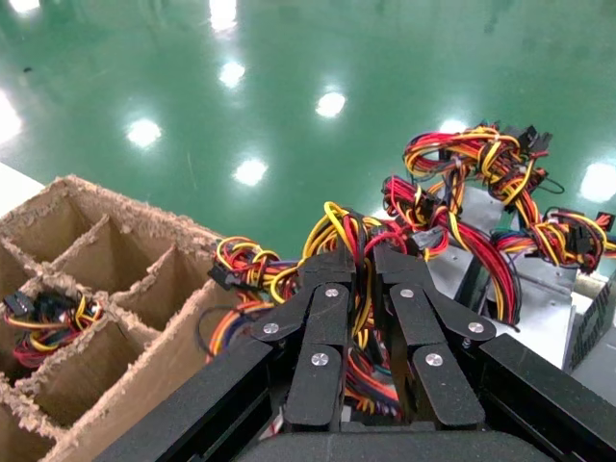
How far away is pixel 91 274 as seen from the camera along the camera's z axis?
487mm

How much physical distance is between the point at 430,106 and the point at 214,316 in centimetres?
234.8

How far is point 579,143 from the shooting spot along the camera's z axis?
1957 millimetres

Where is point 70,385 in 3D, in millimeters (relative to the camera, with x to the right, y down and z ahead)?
(-211, 138, 383)

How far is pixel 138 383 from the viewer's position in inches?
13.21

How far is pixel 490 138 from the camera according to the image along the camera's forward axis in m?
0.364

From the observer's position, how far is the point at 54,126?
250.9cm

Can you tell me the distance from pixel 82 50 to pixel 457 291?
3634 mm

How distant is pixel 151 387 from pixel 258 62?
2913mm

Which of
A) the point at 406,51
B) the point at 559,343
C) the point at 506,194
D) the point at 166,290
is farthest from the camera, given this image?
the point at 406,51

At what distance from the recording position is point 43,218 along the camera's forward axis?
1.625 ft

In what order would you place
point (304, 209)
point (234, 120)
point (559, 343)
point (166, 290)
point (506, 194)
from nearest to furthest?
point (559, 343) < point (506, 194) < point (166, 290) < point (304, 209) < point (234, 120)

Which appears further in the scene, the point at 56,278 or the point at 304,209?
the point at 304,209

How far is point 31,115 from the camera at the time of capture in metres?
2.594

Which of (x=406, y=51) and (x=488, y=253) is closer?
(x=488, y=253)

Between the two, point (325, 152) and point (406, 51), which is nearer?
point (325, 152)

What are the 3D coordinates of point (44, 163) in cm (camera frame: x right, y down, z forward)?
(-137.6, -35.5, 227.5)

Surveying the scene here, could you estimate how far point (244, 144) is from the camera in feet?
7.533

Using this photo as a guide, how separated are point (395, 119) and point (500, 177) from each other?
2.115m

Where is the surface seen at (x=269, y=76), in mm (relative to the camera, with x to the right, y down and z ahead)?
(-247, -1020, 2799)

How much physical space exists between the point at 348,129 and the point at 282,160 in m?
0.440

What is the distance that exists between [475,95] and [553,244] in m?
2.483

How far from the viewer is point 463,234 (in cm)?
33.5
